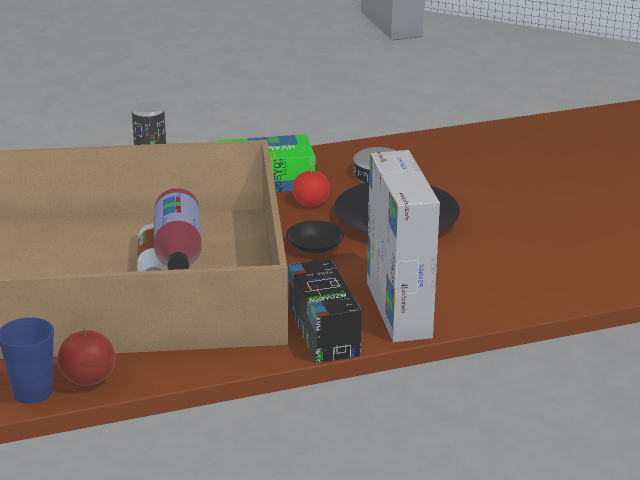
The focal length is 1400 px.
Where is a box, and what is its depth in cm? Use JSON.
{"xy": [324, 310], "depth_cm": 183.0}
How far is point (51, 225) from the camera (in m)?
2.18
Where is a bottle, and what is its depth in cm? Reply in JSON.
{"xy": [177, 229], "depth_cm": 195.5}
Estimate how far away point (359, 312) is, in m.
1.83
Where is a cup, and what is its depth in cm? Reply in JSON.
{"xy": [28, 358], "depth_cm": 172.8}
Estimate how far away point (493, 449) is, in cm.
274.2
